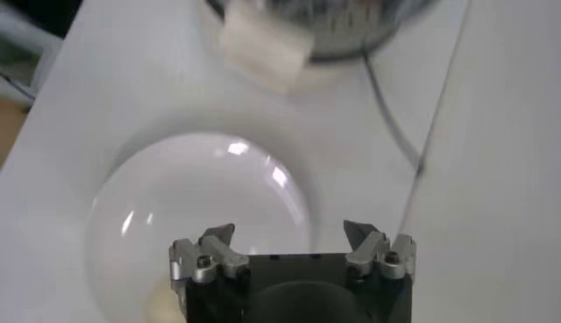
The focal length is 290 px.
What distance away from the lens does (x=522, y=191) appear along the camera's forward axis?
0.589m

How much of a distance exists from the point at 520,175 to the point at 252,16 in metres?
0.633

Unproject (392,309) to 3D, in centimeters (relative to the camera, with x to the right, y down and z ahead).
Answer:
(4.9, 6.4, 12.9)

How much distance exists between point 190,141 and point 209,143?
0.026 m

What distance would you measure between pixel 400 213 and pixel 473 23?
1.357 feet

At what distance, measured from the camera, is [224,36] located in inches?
10.33

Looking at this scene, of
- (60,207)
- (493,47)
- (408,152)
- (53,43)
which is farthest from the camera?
(53,43)

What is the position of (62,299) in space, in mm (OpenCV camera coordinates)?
(-299, 180, 388)

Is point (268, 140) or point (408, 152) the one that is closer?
point (268, 140)

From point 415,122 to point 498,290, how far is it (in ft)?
1.233

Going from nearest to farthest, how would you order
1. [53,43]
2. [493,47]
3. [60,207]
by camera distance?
[60,207] < [493,47] < [53,43]

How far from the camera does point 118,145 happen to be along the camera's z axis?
41.5 centimetres

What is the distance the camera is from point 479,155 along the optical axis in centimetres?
56.7

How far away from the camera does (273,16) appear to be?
0.833 feet

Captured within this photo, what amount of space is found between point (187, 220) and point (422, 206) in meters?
0.412

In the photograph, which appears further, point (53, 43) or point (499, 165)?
point (53, 43)

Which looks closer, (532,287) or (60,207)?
(60,207)

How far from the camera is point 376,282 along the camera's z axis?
0.148m

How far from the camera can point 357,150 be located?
0.505 m

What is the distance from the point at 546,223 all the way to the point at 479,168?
20.3 cm

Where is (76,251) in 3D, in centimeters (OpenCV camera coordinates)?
(-28.4, 11.7, 39.5)

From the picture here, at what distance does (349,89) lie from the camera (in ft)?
1.661

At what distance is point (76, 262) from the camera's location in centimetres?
39.4
